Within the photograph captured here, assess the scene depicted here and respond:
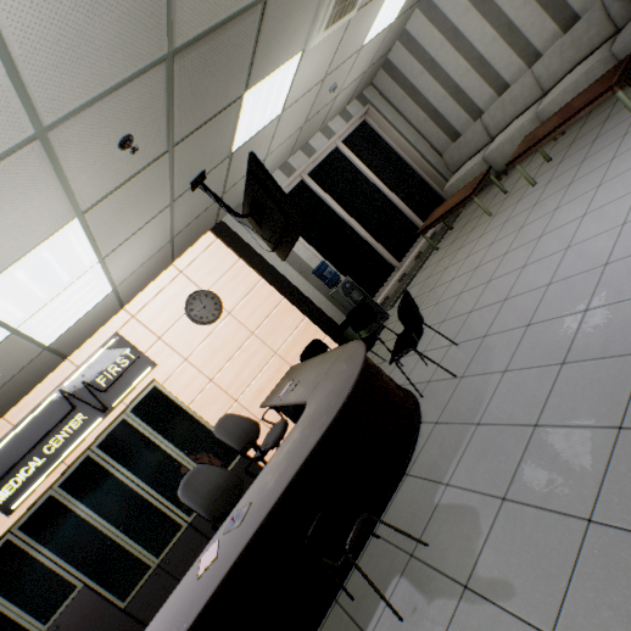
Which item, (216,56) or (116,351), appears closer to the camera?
(216,56)

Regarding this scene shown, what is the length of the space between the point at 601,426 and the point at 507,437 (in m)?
0.59

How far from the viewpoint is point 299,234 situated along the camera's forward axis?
13.4ft

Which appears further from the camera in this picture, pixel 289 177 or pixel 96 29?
pixel 289 177

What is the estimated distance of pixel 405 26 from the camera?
7282mm

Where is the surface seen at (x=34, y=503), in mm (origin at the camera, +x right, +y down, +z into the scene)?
(-3252, 2193, 4611)

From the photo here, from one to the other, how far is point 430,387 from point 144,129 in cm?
332

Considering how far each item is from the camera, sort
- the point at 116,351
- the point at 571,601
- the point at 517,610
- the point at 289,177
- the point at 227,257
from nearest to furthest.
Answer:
the point at 571,601 < the point at 517,610 < the point at 116,351 < the point at 227,257 < the point at 289,177

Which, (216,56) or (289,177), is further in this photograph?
(289,177)

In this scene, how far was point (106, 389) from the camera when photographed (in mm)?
5505

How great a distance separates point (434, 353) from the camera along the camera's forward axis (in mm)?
4272

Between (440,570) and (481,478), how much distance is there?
23.2 inches

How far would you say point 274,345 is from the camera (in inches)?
259

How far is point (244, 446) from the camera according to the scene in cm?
472

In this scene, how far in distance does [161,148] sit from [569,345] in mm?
3585

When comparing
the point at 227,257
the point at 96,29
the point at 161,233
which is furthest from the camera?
the point at 227,257

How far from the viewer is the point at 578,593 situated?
152 cm

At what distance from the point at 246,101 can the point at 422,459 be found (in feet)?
12.7

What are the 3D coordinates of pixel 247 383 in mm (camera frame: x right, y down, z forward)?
(-1073, 1093, 6279)

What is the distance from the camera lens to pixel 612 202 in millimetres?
3502

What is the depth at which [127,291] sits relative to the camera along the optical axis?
5498 millimetres

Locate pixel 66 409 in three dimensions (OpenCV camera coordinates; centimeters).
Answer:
(-335, 128, 536)

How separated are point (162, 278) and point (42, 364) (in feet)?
6.64
